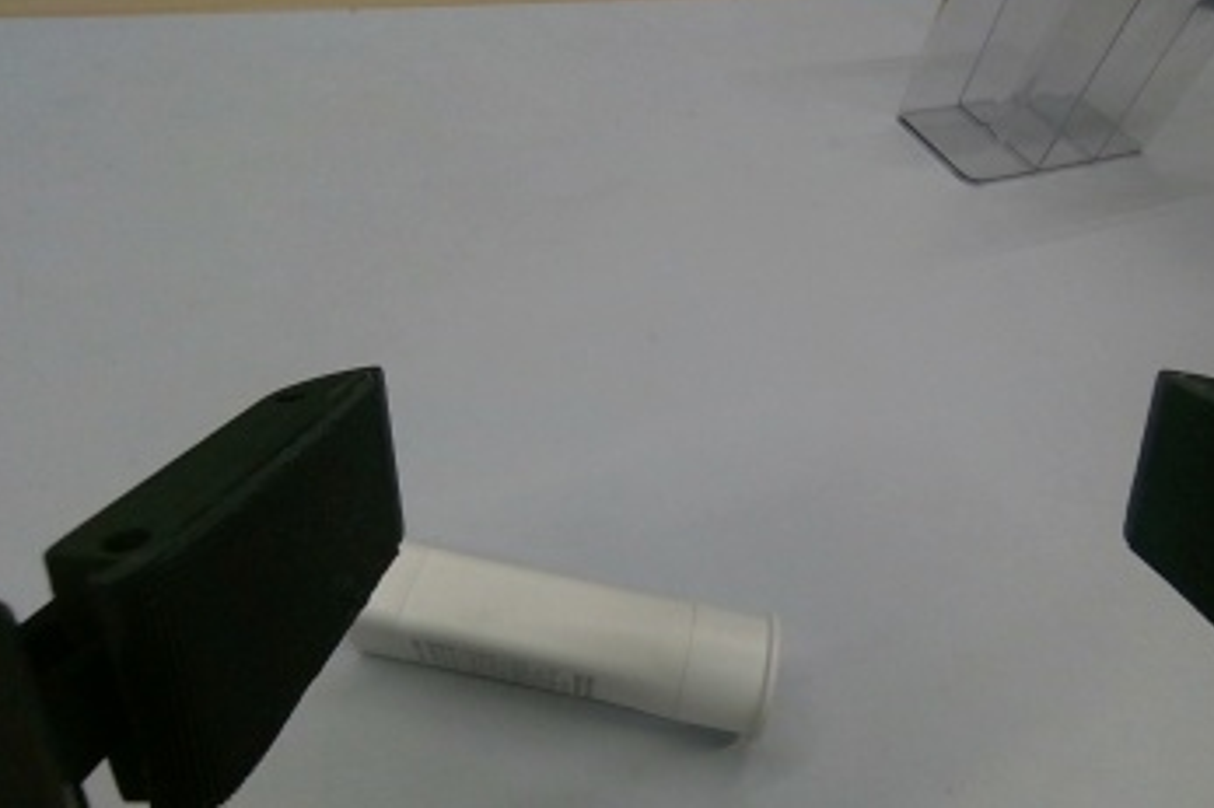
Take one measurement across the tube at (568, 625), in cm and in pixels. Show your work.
Actual span ≈ 2.3 cm
Opposite edges: (554, 690), (579, 581)
Span in the image = √((579 − 554)² + (690 − 581)²) = 112 px
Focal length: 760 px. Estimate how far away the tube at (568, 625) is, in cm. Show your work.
Distance = focal length × actual span / span in the image = 760 × 2.3 / 112 = 15.6 cm
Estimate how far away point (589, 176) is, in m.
0.290
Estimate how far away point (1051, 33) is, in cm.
30.7
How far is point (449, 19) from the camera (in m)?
0.348
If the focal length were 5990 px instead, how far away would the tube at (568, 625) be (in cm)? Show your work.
Distance = focal length × actual span / span in the image = 5990 × 2.3 / 112 = 123.0 cm
